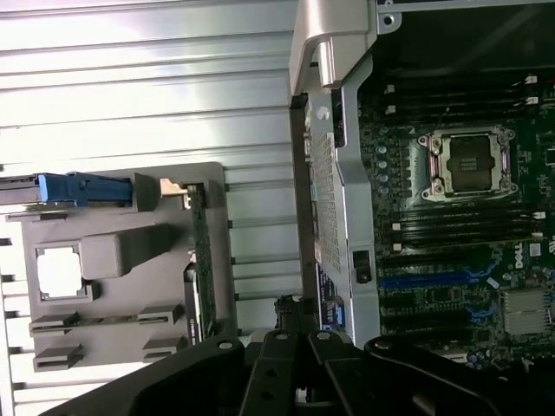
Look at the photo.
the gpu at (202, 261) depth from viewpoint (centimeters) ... 30
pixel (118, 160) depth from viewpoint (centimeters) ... 37
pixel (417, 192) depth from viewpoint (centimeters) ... 35
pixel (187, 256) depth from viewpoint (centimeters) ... 36
